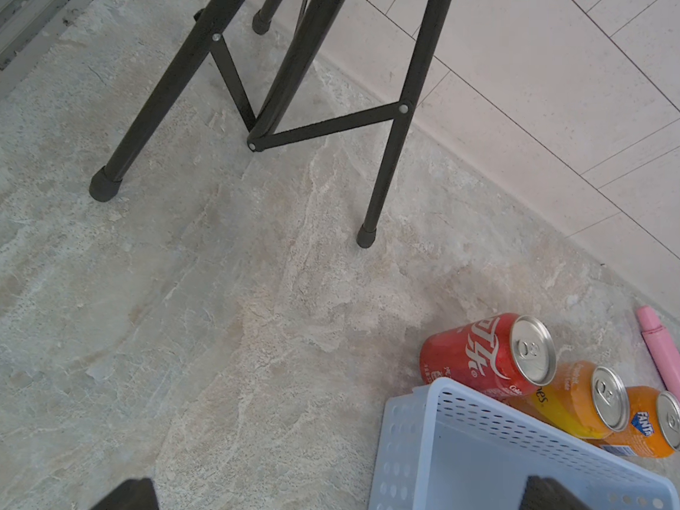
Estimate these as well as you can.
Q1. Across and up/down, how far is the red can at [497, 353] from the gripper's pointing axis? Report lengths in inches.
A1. Aligning the claw with the red can at [497, 353] in the gripper's frame takes 4.9 in to the right and 4.4 in down.

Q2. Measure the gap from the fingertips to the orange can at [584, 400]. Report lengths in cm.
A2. 32.6 cm, roughly.

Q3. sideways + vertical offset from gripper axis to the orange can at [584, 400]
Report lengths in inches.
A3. It's 8.2 in to the right and 6.3 in down in the gripper's frame.

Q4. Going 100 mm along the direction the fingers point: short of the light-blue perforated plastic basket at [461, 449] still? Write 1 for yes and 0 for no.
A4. 1

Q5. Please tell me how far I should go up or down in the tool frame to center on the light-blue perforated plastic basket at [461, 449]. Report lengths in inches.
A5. The gripper should go 9.4 in down.

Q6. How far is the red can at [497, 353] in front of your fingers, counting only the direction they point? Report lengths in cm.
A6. 18.8 cm more.

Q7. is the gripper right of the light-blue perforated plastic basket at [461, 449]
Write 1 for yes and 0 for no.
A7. 0

